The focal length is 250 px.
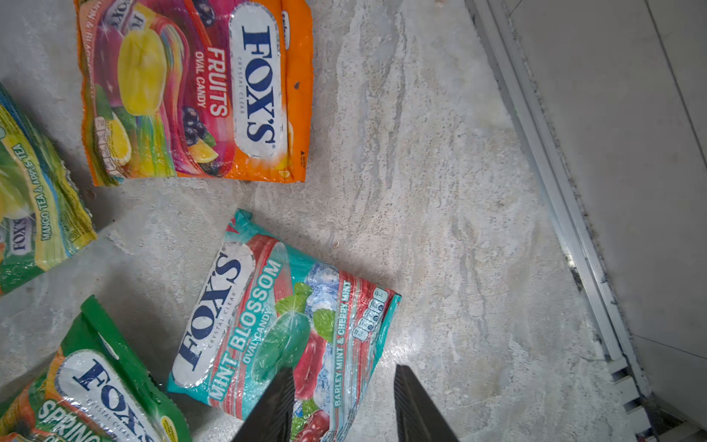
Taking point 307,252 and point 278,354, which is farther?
point 307,252

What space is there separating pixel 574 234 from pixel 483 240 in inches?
3.95

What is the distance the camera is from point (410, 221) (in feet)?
0.697

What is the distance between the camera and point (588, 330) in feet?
0.725

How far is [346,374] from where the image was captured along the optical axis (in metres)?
0.188

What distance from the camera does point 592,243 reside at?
10.10 inches

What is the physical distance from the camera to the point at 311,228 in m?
0.208

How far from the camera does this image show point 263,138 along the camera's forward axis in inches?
7.27

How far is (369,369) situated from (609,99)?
0.281m

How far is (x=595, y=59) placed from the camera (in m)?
0.220

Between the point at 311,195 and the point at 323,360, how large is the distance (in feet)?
0.394

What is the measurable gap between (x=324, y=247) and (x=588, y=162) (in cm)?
25.8

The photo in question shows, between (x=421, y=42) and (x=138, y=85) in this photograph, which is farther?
(x=421, y=42)

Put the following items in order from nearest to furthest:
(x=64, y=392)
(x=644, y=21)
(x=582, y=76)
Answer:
(x=64, y=392), (x=644, y=21), (x=582, y=76)

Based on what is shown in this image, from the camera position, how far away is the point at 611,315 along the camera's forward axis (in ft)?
0.809

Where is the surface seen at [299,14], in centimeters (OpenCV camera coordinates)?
(-3.9, -13.8, 18.9)

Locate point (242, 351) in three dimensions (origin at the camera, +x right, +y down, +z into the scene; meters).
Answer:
(-0.077, 0.085, 0.167)

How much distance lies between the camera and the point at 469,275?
214 millimetres

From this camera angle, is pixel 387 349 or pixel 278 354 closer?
pixel 278 354

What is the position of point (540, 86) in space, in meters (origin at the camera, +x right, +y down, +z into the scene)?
(0.180, -0.120, 0.261)

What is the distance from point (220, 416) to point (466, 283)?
23.2 cm

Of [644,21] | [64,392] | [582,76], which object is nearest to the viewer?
[64,392]

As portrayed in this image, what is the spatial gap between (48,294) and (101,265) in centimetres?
4.9
